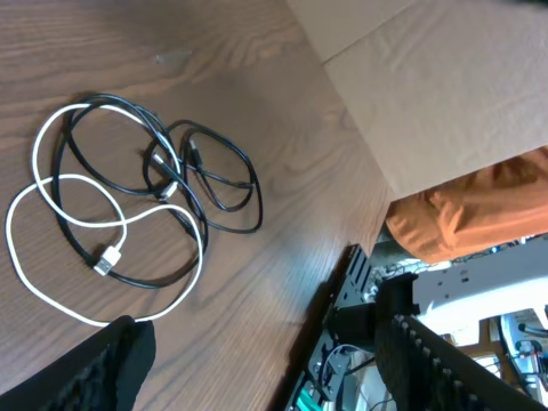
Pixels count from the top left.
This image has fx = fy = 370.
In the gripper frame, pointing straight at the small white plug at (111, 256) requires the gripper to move down.
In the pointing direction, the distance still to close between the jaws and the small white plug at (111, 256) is 21 centimeters.
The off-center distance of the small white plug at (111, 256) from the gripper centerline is 14 centimeters left.
